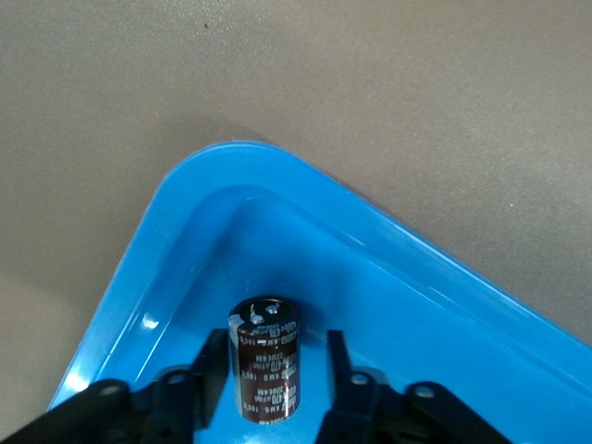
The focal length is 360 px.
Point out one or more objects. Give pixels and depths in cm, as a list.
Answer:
- capacitor (265, 343): 13.5 cm

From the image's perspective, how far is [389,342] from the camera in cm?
16.6

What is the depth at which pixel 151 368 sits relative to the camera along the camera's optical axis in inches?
7.01

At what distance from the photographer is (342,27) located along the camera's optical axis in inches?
5.11

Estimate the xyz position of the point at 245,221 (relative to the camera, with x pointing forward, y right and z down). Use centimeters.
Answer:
(15.2, -2.3, -0.2)

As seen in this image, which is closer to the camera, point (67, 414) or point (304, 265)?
point (67, 414)

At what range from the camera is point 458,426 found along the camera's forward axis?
0.093m

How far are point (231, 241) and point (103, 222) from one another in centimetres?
6.1

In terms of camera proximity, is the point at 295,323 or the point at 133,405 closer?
the point at 133,405

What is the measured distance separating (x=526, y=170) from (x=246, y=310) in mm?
125

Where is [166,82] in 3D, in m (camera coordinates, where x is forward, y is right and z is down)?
(0.141, -0.052, -0.057)

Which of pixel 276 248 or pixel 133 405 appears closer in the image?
pixel 133 405

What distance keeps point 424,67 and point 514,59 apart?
0.032 meters

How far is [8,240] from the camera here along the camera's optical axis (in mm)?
169

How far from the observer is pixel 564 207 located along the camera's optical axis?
142 mm

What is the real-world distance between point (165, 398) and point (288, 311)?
0.192 ft

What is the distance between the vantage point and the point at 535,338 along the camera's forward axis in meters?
0.130

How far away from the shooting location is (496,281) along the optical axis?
15.4 centimetres
